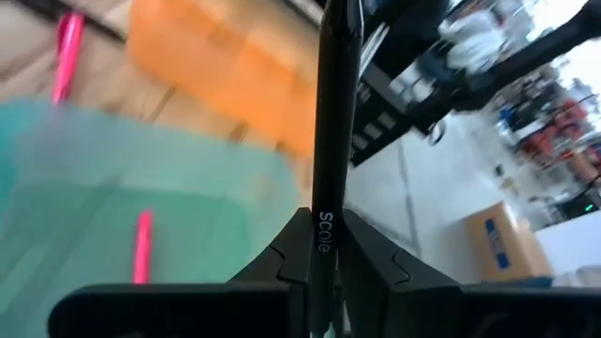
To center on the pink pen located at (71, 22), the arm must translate left.
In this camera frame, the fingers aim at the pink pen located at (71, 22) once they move up.
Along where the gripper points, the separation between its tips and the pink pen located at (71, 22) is 20 centimeters.
